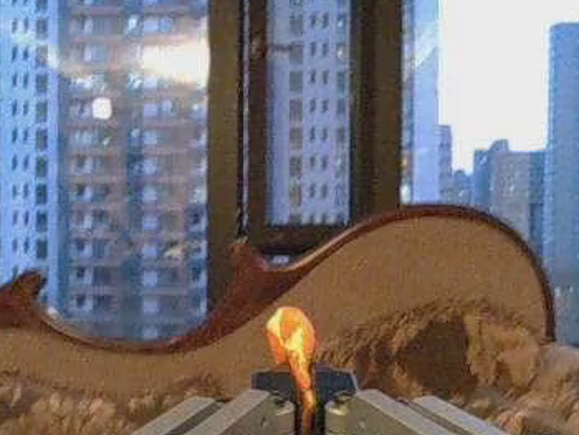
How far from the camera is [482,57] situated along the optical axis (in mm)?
2239

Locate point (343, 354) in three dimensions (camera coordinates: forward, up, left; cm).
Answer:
(132.4, -28.1, -11.1)

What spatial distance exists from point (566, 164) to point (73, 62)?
1.736 meters

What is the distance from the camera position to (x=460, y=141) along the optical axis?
224.0 centimetres

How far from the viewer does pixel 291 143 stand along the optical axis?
220.2 cm

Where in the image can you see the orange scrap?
(291, 338)

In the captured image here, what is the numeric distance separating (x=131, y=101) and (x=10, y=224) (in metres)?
0.604

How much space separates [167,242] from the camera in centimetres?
224.5

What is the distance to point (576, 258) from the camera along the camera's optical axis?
224.9 centimetres

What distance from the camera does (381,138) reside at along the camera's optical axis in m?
2.215

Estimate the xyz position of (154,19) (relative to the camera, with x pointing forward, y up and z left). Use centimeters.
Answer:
(223.5, 68.7, 46.5)

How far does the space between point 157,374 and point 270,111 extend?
0.988 m

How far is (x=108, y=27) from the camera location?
87.91 inches

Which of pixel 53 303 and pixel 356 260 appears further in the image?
pixel 53 303

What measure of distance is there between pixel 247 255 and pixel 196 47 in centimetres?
97.8

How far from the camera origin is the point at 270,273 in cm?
157.3

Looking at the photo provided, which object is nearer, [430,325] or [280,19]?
[430,325]
